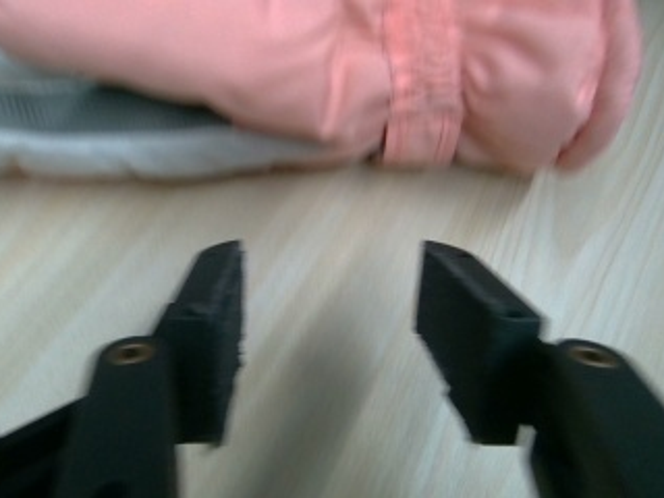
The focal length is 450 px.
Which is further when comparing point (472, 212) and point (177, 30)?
point (472, 212)

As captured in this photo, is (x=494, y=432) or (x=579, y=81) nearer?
(x=494, y=432)

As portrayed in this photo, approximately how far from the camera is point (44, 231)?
131mm

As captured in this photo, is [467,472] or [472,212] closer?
[467,472]

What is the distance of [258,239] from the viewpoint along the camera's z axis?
13.9cm

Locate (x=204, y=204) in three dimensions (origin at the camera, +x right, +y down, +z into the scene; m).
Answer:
(-0.041, -0.014, 0.142)

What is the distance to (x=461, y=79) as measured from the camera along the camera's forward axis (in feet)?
0.416

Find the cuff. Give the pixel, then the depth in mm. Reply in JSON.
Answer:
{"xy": [474, 94], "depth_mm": 128}

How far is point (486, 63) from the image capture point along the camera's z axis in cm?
12.4

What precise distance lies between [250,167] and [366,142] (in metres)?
0.036

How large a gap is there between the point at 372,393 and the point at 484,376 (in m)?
0.056

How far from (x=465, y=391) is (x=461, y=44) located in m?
0.091

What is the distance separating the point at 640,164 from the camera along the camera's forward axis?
6.68 inches

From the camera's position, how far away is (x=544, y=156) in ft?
0.452

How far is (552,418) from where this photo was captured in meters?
0.068

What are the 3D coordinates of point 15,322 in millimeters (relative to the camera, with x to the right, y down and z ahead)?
(-90, 21, 120)

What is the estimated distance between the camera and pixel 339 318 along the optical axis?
0.435 feet

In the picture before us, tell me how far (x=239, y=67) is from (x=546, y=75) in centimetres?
7.9
